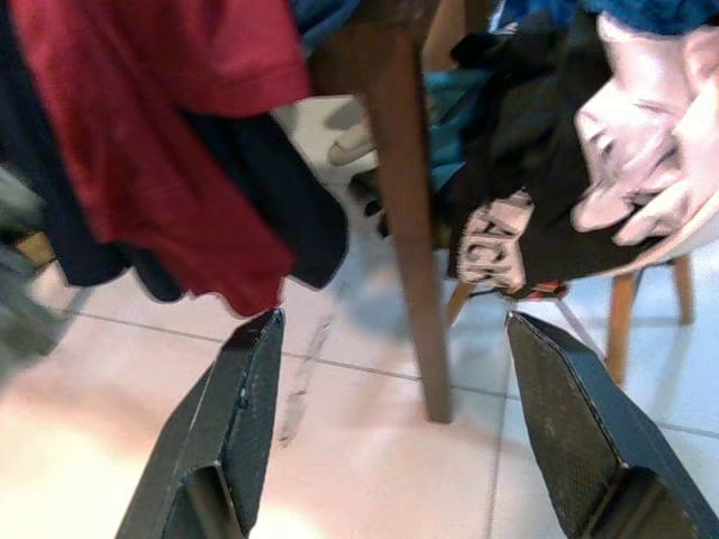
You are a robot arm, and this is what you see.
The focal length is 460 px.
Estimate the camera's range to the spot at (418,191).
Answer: 0.431 m
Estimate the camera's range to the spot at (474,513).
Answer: 0.709 m
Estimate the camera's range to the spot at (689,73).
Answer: 0.340 m
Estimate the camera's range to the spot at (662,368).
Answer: 0.790 m
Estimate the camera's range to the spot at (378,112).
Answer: 0.364 m
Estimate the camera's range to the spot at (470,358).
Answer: 0.879 m
